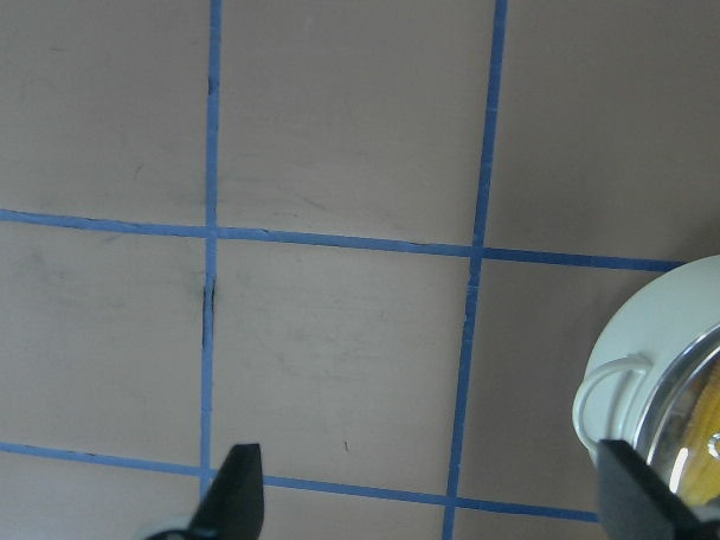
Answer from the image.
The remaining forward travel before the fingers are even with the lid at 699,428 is 0.240 m.
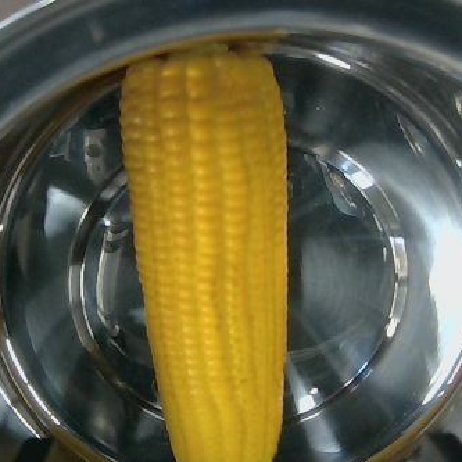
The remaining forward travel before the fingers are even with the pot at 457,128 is 0.061 m.
